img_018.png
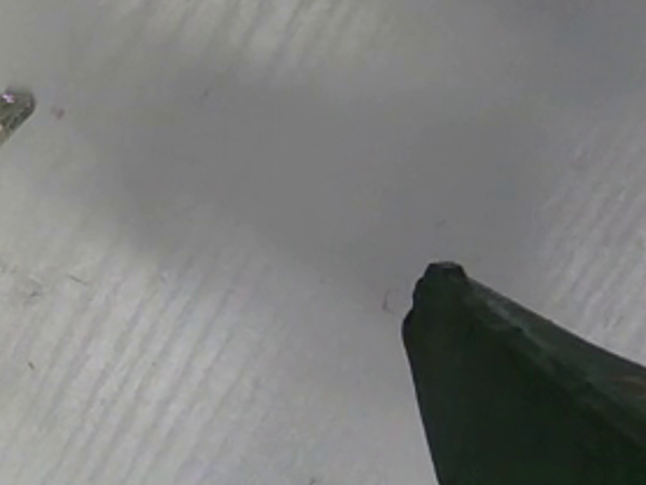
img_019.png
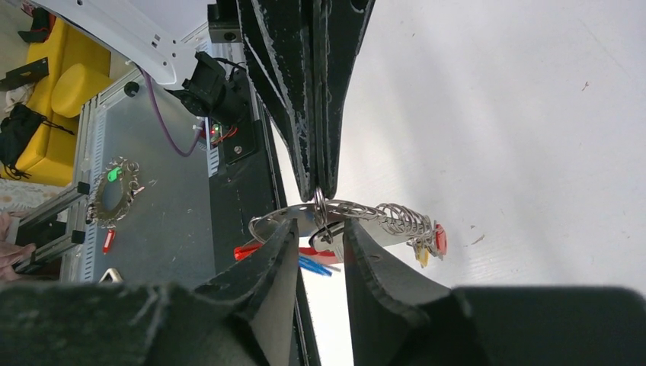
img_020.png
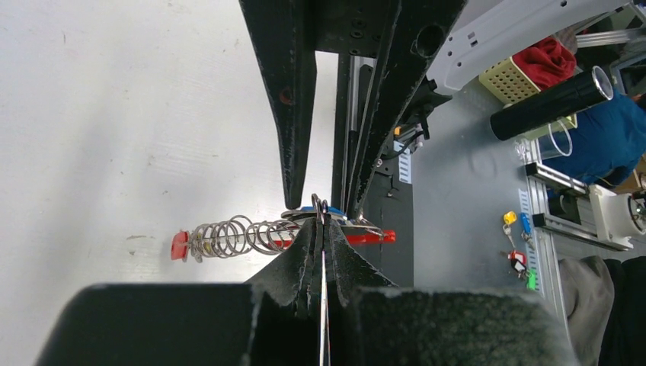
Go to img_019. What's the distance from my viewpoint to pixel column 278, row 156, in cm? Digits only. 55.5
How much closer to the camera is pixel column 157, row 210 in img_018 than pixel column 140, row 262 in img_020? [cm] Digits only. 13.2
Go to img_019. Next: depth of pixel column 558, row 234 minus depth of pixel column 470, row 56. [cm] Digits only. -10.5
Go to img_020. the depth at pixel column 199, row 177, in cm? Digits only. 39.3
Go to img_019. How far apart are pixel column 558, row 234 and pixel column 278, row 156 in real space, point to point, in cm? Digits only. 39.9
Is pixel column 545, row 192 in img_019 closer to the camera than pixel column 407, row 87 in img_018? No.
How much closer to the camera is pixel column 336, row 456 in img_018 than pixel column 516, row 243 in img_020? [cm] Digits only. 48.3
